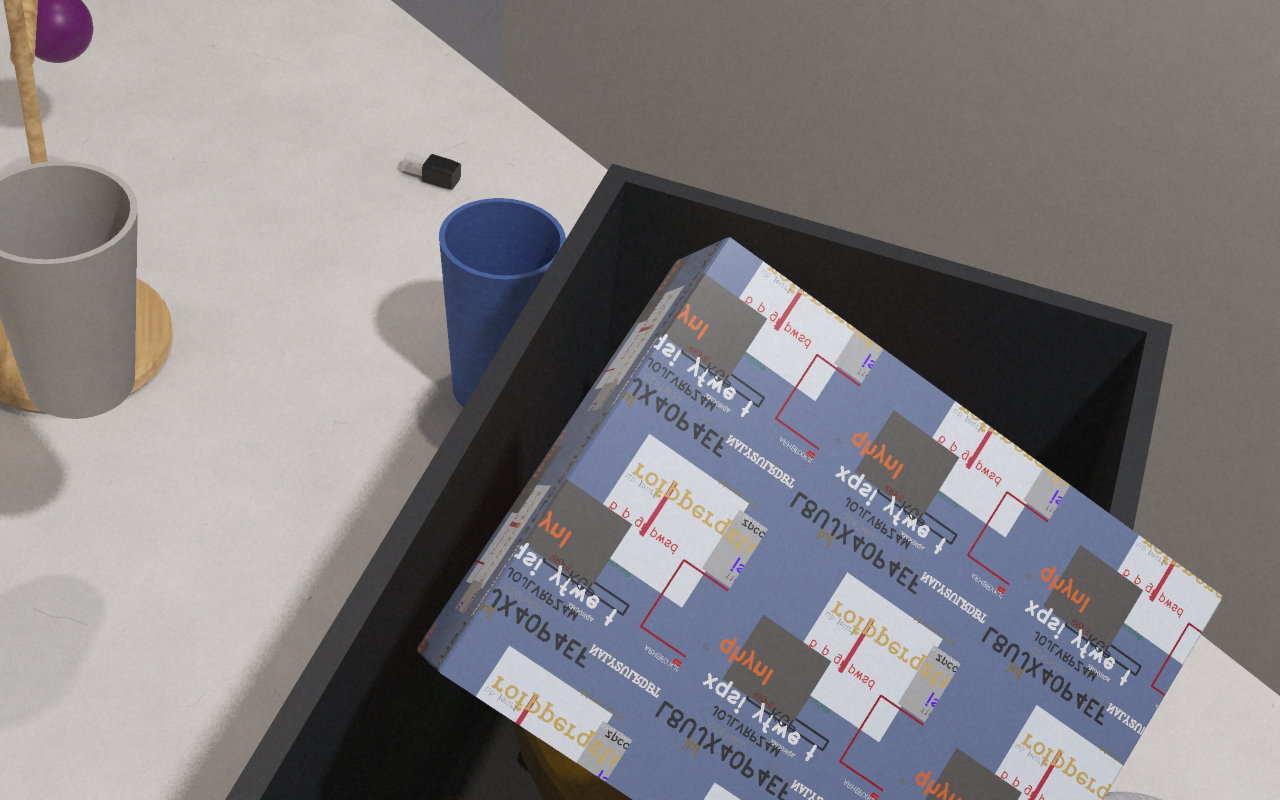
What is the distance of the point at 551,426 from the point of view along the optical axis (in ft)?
2.726

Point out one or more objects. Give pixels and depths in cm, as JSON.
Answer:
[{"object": "plug", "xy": [433, 169], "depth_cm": 115.4}, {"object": "box", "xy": [810, 577], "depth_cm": 57.1}]

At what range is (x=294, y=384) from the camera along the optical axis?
102.4 cm

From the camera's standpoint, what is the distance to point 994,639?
0.584 metres

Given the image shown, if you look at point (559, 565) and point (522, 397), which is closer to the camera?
point (559, 565)

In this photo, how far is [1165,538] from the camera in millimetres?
1428

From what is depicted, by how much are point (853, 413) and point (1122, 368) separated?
270mm

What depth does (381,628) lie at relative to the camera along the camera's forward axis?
2.153 feet

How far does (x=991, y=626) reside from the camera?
1.917ft

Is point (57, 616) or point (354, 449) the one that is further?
point (354, 449)

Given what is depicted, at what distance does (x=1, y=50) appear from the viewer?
122.3 centimetres

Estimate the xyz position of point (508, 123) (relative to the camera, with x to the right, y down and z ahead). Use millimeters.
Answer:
(-88, -185, 1220)

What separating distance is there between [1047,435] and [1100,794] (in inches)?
10.95

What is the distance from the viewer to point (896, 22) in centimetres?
141.6

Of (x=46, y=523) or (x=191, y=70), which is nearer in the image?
(x=46, y=523)

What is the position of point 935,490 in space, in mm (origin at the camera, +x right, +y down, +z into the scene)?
(95, 29, 582)

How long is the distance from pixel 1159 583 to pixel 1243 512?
80.7cm

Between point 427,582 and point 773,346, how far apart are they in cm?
19.9
